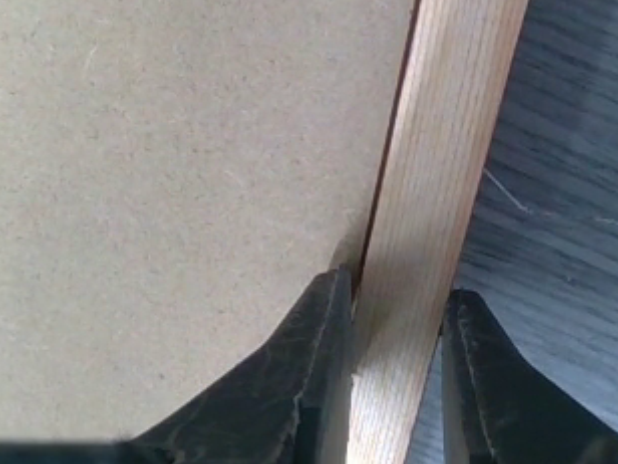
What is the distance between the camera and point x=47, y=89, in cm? About 16.4 cm from the camera.
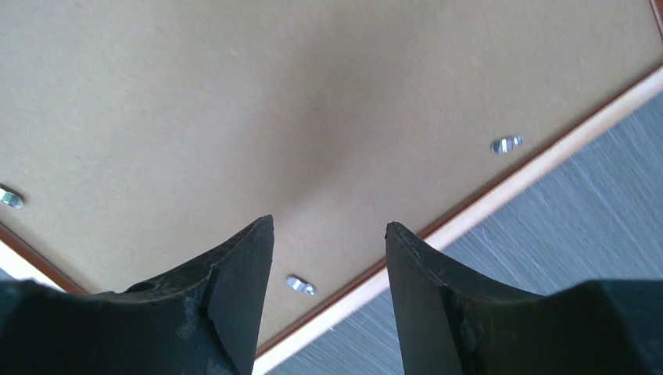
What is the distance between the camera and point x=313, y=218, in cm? About 23.4 cm from the camera.
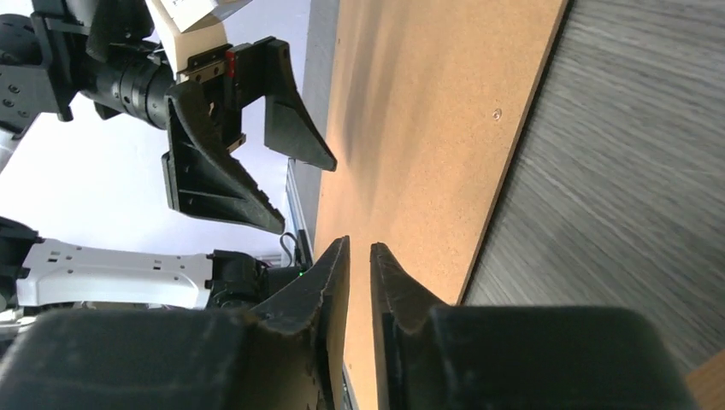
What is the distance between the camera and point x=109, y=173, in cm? About 68.8 cm from the camera.
